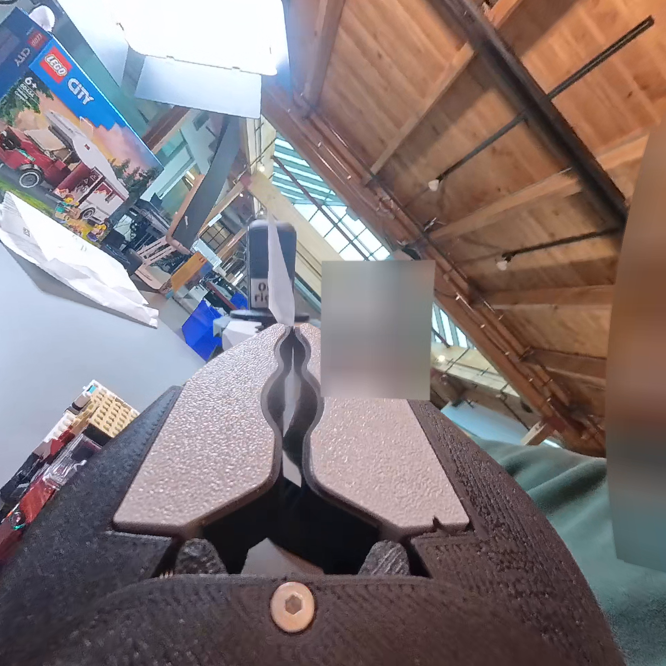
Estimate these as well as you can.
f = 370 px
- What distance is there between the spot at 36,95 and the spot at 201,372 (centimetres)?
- Approximately 59.2 centimetres.
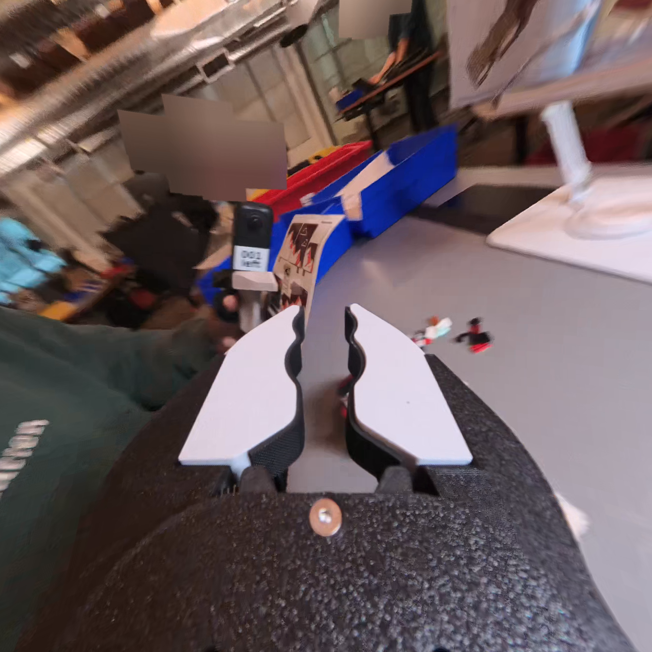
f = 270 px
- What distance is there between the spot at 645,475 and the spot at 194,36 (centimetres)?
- Approximately 664.6 centimetres.
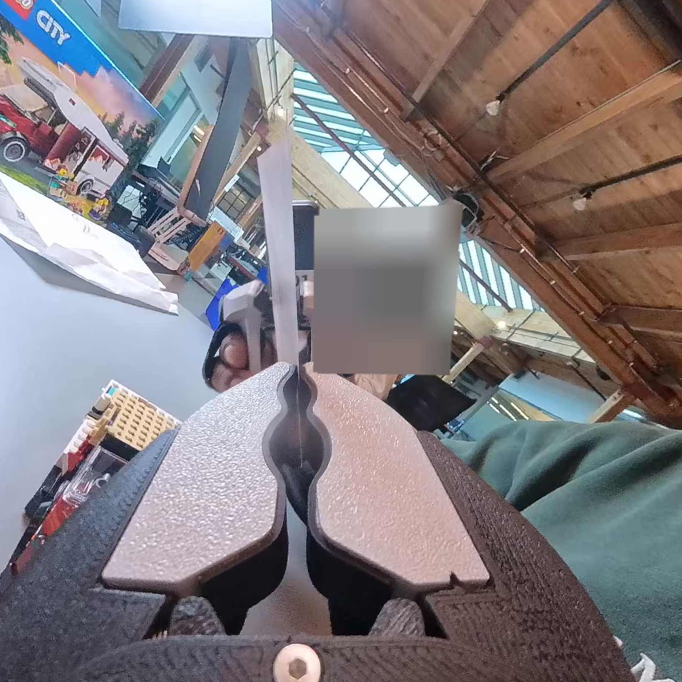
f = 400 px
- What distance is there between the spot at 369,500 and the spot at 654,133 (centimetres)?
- Approximately 436.2 centimetres.
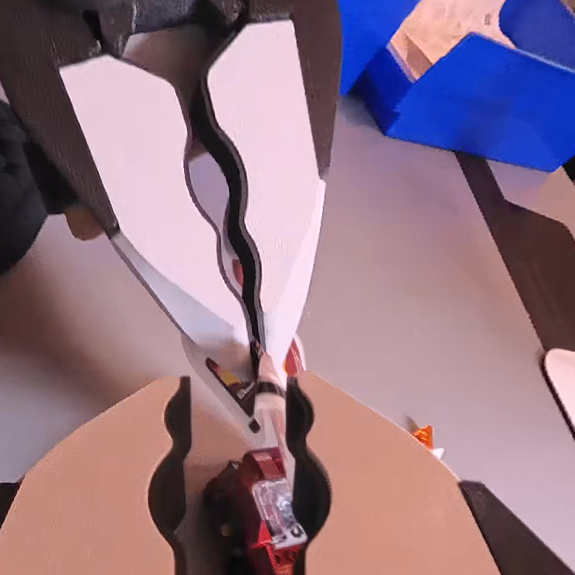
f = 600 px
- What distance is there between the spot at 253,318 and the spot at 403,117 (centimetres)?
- Approximately 43.1 centimetres.
